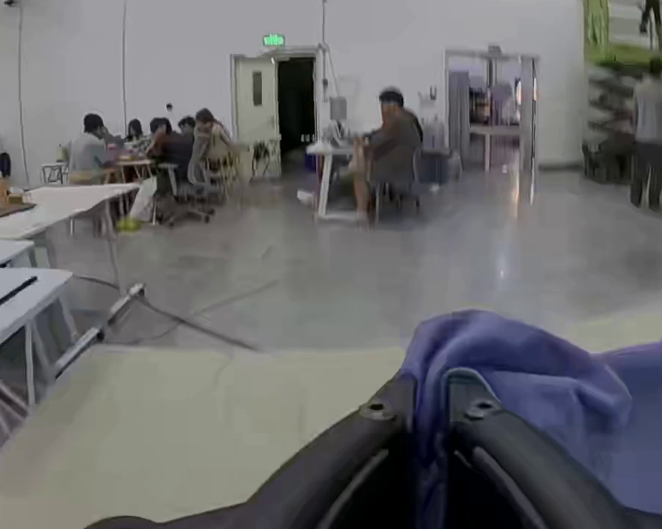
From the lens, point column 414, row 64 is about 6.13 m away.
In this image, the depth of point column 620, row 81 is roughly 5.16 m.
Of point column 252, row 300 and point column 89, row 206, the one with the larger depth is point column 252, row 300.
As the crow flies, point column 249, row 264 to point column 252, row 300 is 0.64 m.
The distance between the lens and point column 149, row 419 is 0.96 m.
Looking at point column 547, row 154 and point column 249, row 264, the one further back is point column 547, row 154.
